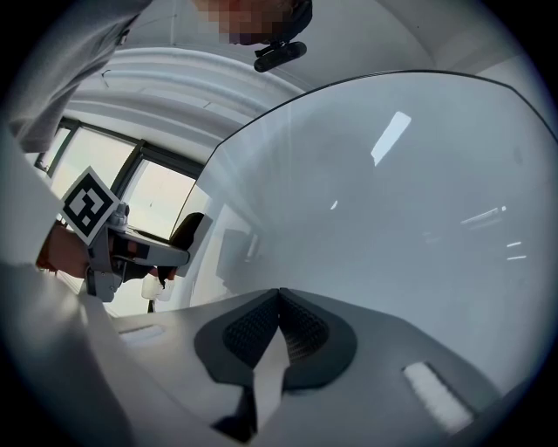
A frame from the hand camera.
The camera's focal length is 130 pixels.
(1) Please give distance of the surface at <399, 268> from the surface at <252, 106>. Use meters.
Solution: approx. 1.038 meters
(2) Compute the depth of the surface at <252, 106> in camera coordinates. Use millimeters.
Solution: approx. 693 millimeters
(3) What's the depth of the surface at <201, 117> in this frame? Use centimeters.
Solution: approx. 81.8 centimeters
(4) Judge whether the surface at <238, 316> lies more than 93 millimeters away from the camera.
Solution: no
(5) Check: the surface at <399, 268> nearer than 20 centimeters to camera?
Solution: yes
